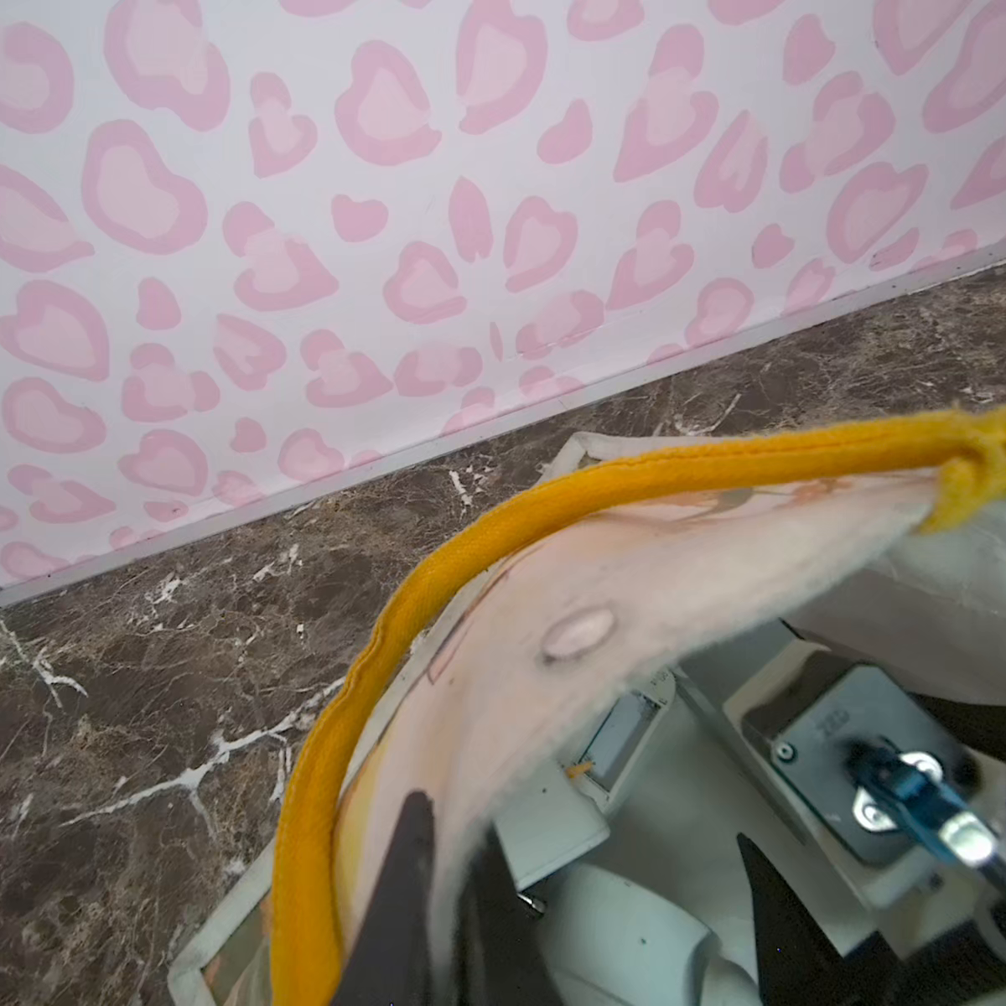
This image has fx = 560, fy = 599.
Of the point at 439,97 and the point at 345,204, the point at 439,97 is higher.
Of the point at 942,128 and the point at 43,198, the point at 43,198 is higher.
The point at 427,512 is 0.0 cm above the table.
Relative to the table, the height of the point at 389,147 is 21.4 cm.
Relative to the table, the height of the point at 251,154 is 23.9 cm.
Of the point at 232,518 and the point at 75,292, the point at 232,518 is lower.
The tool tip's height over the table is 24.7 cm.
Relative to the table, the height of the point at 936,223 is 2.1 cm.
